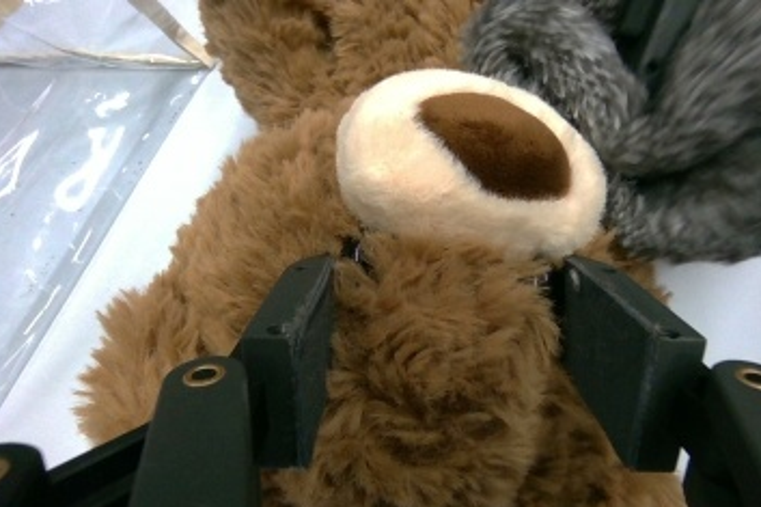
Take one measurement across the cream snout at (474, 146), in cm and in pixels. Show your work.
Actual size ≈ 3.0 cm
Opposite edges: (458, 238), (486, 78)
Apparent size = sqrt((486 - 458)^2 + (238 - 78)^2) = 162 px
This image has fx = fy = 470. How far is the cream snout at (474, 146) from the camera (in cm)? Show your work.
Distance from the camera = focal length * actual size / apparent size = 470 * 3.0 / 162 = 8.7 cm
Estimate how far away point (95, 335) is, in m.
0.211
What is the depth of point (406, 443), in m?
0.079
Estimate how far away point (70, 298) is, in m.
0.222
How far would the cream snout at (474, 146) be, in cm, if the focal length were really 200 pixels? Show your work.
Distance from the camera = focal length * actual size / apparent size = 200 * 3.0 / 162 = 3.7 cm
